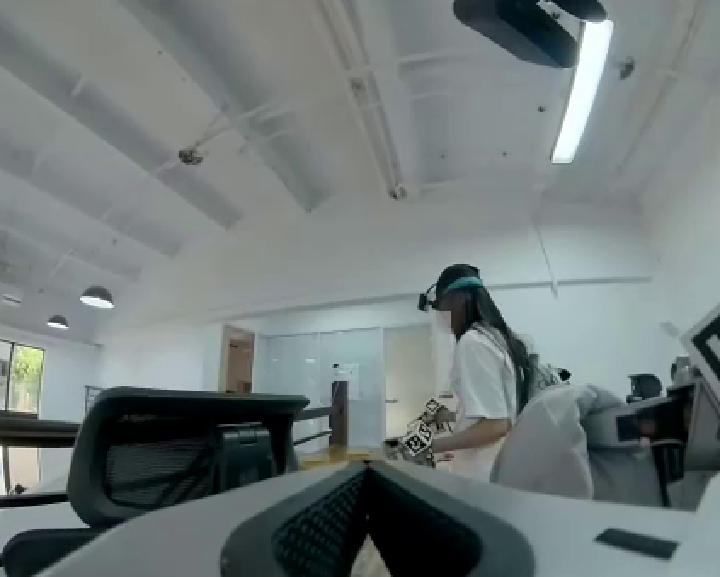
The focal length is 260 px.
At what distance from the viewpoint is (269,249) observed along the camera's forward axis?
365.5 centimetres

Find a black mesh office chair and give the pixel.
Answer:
(189, 445)

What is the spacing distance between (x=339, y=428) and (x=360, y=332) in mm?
2519

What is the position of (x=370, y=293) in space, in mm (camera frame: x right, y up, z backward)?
(115, -56, -2906)

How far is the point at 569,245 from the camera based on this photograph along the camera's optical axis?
7.576ft

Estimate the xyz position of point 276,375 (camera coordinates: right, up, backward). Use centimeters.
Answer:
(-181.2, -183.3, -515.4)

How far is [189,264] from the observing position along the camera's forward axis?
4226 millimetres

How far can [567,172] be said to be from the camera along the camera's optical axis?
7.809ft

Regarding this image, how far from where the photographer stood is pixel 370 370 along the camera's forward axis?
4.608 metres

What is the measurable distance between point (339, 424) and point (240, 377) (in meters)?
3.667

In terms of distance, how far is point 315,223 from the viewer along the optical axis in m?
3.488

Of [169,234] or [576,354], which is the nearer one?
[576,354]

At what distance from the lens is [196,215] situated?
3.702 meters

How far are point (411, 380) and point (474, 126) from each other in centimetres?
390.6

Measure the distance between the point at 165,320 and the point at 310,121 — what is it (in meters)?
4.130

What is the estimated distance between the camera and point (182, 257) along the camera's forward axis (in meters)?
4.344

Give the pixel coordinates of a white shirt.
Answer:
[482,387]

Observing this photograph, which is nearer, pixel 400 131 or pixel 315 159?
pixel 400 131

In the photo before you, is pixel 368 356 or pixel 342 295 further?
pixel 368 356
